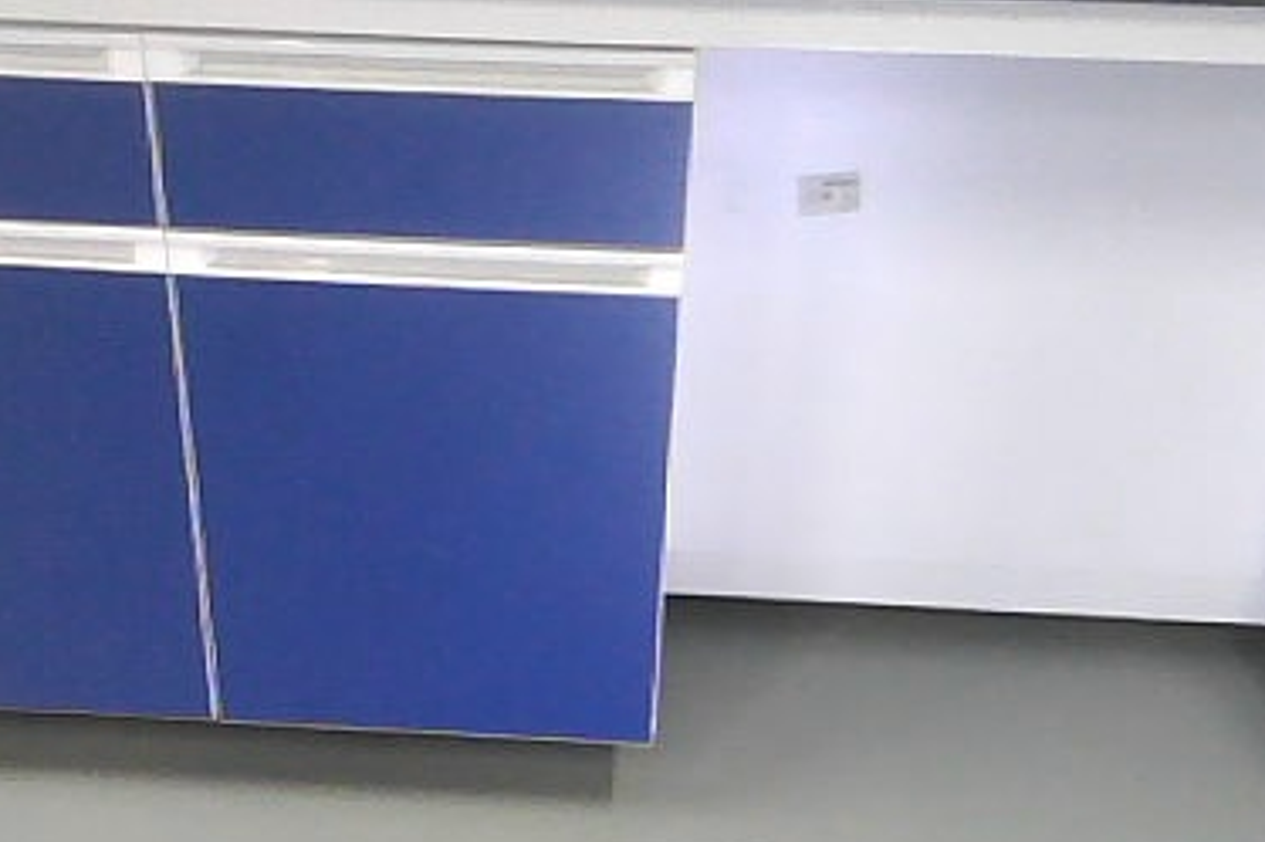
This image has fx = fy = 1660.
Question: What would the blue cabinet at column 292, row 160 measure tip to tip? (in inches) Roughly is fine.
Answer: 15 inches

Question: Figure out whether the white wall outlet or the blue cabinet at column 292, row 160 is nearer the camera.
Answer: The blue cabinet

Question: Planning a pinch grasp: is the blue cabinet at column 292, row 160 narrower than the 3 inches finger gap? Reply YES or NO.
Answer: NO

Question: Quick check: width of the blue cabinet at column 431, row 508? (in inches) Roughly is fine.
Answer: 14 inches

